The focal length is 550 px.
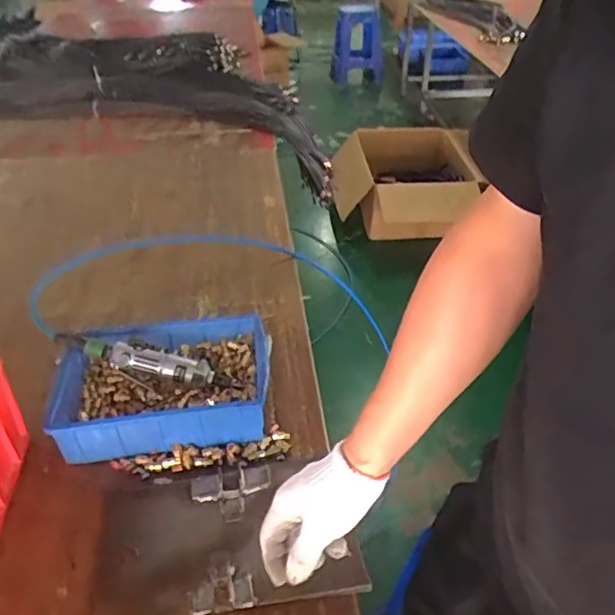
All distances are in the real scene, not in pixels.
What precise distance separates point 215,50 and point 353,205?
94.4cm

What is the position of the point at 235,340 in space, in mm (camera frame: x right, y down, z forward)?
(-114, 52, 876)

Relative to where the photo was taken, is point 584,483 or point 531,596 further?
point 531,596

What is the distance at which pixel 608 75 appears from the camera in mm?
259

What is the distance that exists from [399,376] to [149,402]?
475 millimetres

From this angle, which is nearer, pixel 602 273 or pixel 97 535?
pixel 602 273

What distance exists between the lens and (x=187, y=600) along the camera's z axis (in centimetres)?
60.7

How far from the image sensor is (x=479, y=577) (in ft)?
1.689

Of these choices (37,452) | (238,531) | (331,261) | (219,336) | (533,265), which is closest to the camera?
(533,265)

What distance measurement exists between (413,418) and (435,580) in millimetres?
233

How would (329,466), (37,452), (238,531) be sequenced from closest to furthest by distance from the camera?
(329,466)
(238,531)
(37,452)

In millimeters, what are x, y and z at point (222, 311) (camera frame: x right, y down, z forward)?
(-163, 9, 1063)

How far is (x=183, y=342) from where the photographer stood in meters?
0.886

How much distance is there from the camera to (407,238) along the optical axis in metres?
2.534

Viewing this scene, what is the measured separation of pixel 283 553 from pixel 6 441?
414 millimetres

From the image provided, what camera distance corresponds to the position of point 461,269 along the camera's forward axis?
0.469 metres

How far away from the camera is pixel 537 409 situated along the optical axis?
13.25 inches

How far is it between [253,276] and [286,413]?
14.05 inches

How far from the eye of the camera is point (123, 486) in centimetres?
72.9

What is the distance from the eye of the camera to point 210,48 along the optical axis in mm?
2557

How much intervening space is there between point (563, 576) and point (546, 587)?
3.0 cm

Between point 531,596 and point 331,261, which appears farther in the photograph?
point 331,261

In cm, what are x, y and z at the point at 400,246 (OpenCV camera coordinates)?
(42.3, -27.7, 251.9)
